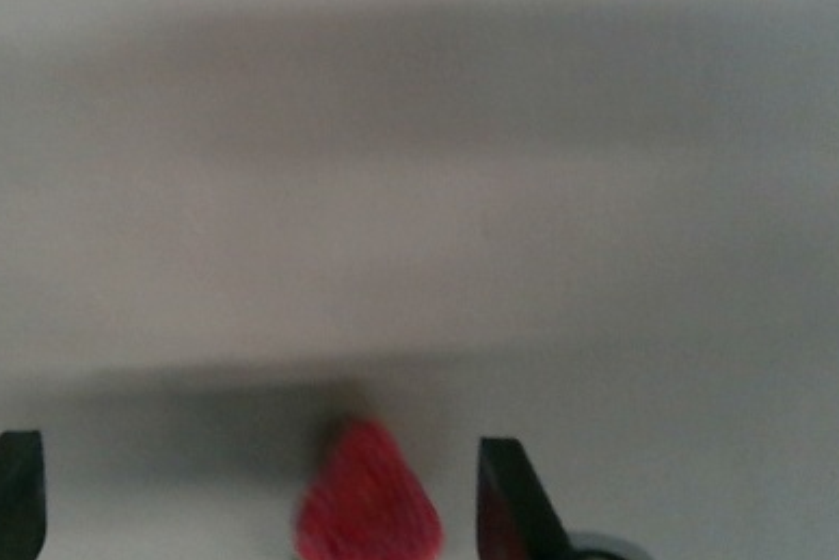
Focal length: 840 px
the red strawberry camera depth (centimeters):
17
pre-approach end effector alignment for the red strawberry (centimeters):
right by 2, then down by 2
